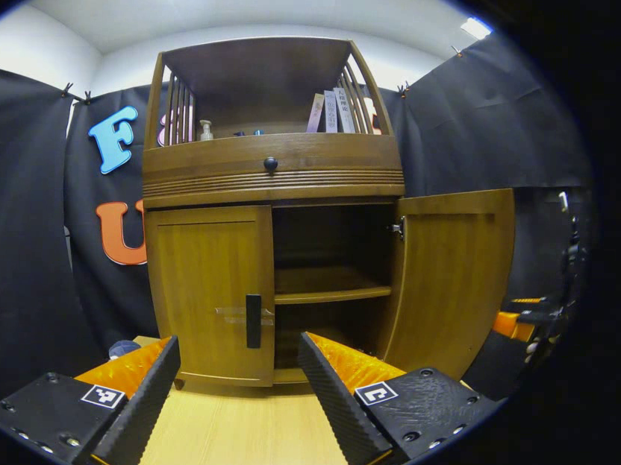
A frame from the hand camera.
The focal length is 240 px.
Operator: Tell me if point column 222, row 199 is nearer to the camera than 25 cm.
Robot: No.
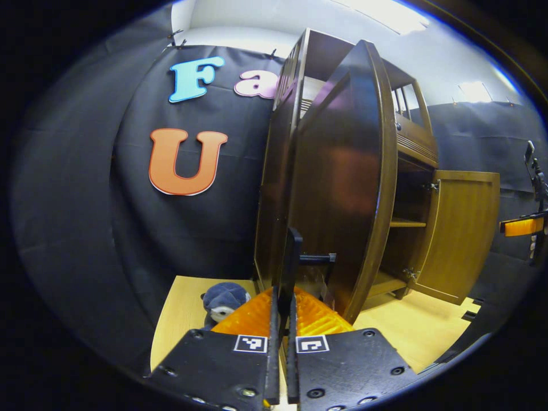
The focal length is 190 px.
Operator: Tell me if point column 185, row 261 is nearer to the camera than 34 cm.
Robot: No.
